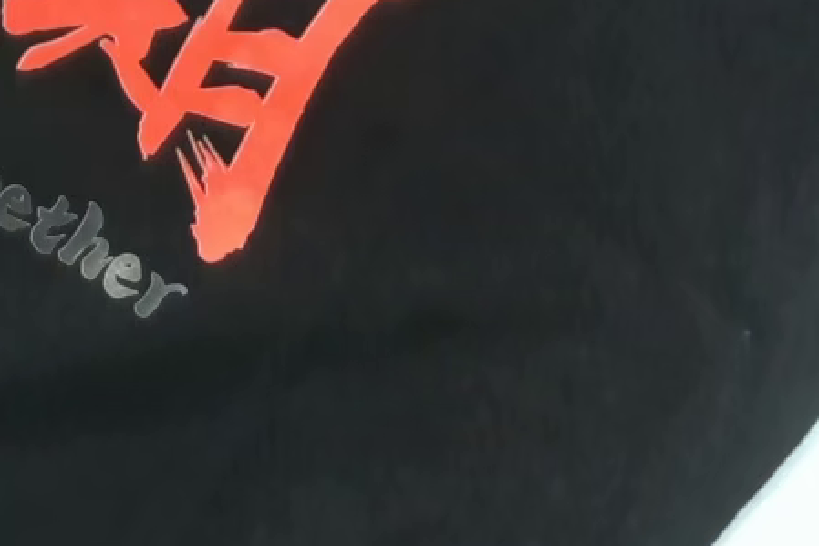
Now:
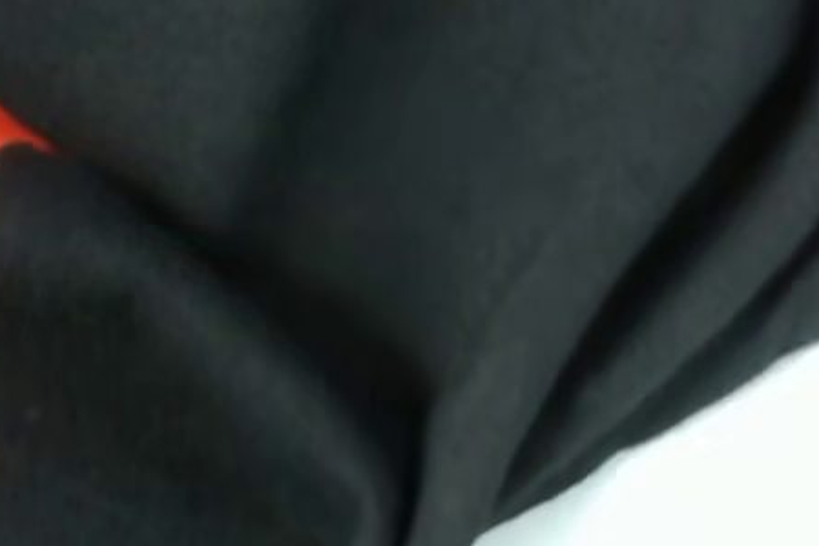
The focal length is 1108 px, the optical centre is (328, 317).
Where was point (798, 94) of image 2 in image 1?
out of view
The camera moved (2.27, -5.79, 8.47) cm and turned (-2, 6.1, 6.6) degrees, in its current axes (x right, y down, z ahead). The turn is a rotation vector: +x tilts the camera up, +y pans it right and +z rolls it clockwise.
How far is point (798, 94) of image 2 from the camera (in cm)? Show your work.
Match in image 1: out of view, so can't triangulate
Depth ≈ 13.6 cm
